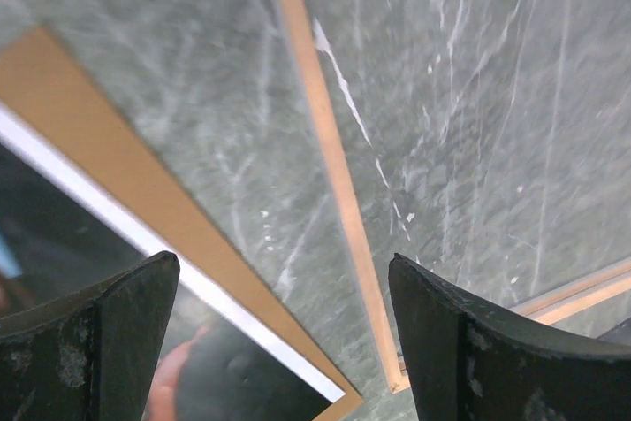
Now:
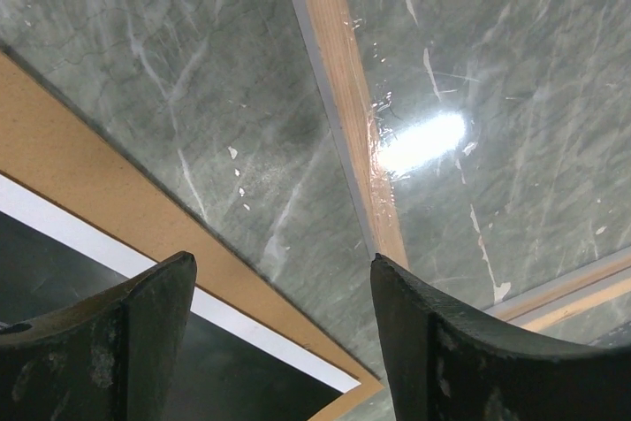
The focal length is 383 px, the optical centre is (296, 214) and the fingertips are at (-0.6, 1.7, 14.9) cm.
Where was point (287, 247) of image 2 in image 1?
[294, 277]
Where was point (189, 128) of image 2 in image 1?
[241, 198]
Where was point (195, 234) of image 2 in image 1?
[237, 264]
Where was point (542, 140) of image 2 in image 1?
[457, 214]
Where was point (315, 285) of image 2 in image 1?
[311, 307]
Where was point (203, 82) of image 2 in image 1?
[251, 174]
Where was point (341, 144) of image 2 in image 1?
[333, 207]
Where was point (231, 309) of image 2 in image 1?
[254, 320]
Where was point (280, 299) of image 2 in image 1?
[288, 316]
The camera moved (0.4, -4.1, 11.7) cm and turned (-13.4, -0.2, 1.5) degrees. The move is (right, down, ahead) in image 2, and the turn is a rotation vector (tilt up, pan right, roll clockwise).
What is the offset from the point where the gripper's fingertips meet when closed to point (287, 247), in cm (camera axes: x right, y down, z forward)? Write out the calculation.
In image 1: (294, 277)
Lens distortion: small
With the camera's turn undone = (294, 277) rotated by (13.4, 0.2, -1.5) degrees = (296, 187)
Shift in y = 187 - 247 = -60 px
Pixels from centre = 187 - 214 = -27 px
Depth = (focal length · move down - pixels from centre · move ahead) / shift = (383 · (-4.1) - (-27) · 11.7) / (-60) = (-1570.3 - (-315.9)) / (-60) = -1254.4 / (-60) = 20.9 cm
Right of the camera = (x - centre x) · depth / focal length = (287 - 296) · 20.9 / 383 = -0.5 cm
Down from the camera = (y - centre y) · depth / focal length = (247 - 214) · 20.9 / 383 = 1.8 cm
Offset = (right, down, depth) - fingertips = (-0.5, 1.8, 20.9) - (-0.6, 1.7, 14.9) = (0.1, 0.1, 6.0) cm
If I closed now, would that point be between the fingertips? no
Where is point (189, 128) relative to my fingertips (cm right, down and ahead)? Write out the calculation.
In image 1: (241, 198)
Lens distortion: small
With the camera's turn undone = (241, 198) rotated by (13.4, 0.2, -1.5) degrees = (239, 107)
Shift in x = 239 - 189 = 50 px
Pixels from centre = 239 - 296 = -57 px
Depth = (focal length · move right - pixels from centre · move ahead) / shift = (383 · 0.4 - (-57) · 11.7) / 50 = (153.2 - (-666.9)) / 50 = 820.1 / 50 = 16.4 cm
Right of the camera = (x - centre x) · depth / focal length = (189 - 296) · 16.4 / 383 = -4.6 cm
Down from the camera = (y - centre y) · depth / focal length = (128 - 214) · 16.4 / 383 = -3.7 cm
Offset = (right, down, depth) - fingertips = (-4.6, -3.7, 16.4) - (-0.6, 1.7, 14.9) = (-4.0, -5.4, 1.5) cm
If I closed now, would that point be between the fingertips? no
